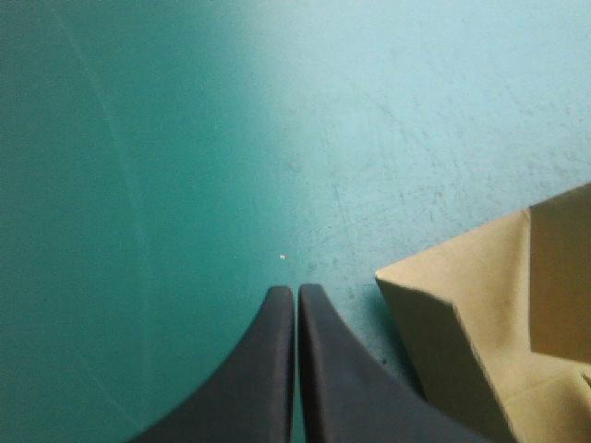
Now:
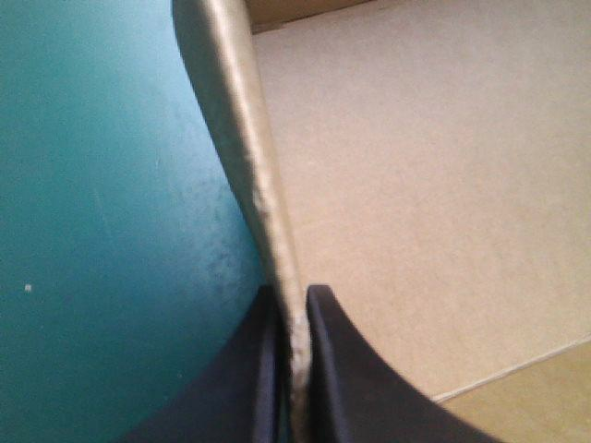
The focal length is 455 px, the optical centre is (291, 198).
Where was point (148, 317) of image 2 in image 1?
[373, 292]
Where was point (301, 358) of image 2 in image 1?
moved
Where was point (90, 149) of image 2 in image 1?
[331, 155]
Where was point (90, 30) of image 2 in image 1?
[333, 66]
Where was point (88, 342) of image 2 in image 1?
hidden
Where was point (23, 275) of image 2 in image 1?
[279, 246]
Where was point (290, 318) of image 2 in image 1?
moved
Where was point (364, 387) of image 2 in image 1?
on the gripper
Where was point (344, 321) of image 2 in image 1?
on the gripper
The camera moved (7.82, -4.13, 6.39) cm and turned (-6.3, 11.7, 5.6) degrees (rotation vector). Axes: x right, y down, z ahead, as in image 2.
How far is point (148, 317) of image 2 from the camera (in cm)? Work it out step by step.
In image 1: (373, 292)
Lens distortion: small
Corrected for the turn = (373, 292) rotated by (6.3, -11.7, -5.6) degrees = (285, 236)
Parallax in x = 285 - 148 = 137 px
Pixels from centre = 285 - 291 = -6 px
Depth = (focal length * move right - pixels from centre * move ahead) / parallax = (455 * 7.82 - (-6) * 6.39) / 137 = (3558.1 - (-38.34)) / 137 = 3596.44 / 137 = 26.3 cm
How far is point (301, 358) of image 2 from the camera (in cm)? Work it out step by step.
In image 1: it moved, so can't triangulate
Depth by eye ≈ 9.6 cm
